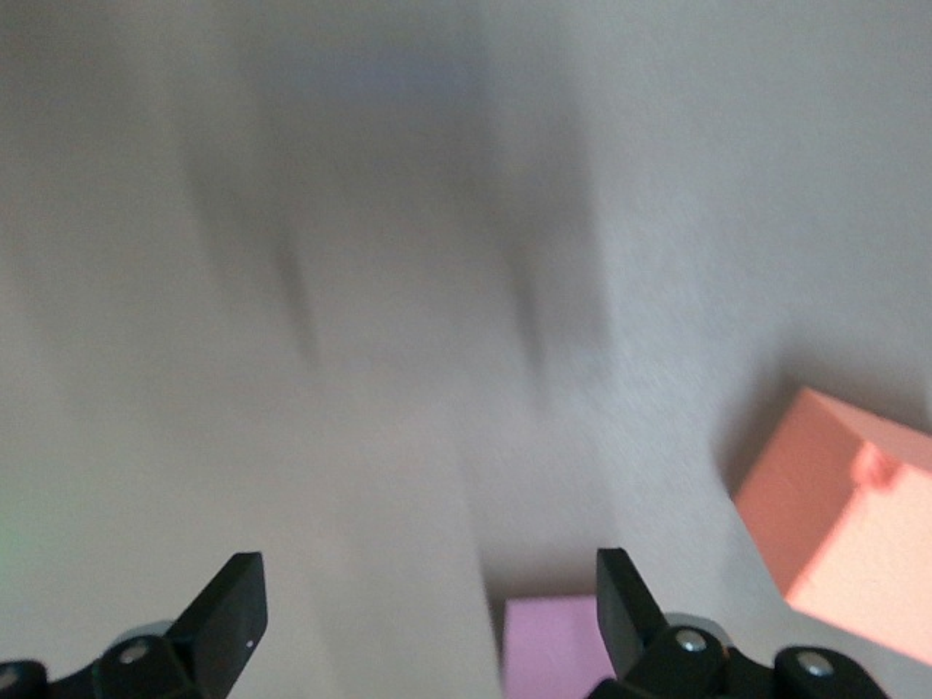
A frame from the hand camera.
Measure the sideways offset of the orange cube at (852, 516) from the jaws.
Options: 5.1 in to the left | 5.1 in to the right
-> 5.1 in to the right
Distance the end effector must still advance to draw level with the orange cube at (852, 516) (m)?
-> 0.010 m
